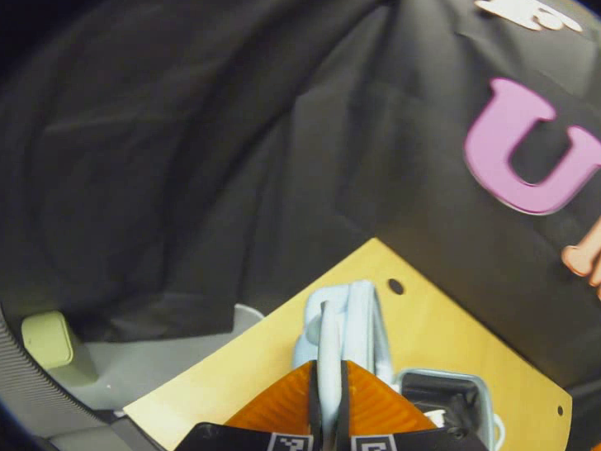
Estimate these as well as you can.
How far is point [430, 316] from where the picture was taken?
~55.3cm.
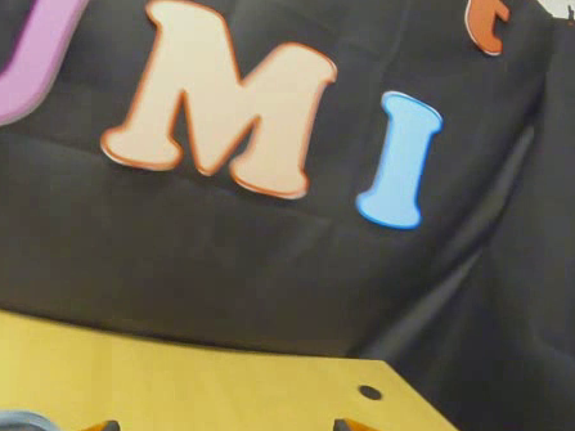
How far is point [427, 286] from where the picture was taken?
~87.8cm.
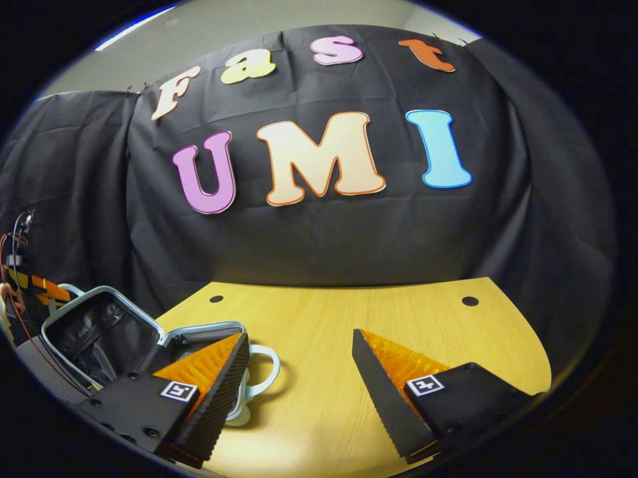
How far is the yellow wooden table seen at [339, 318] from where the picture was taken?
~55.8cm.
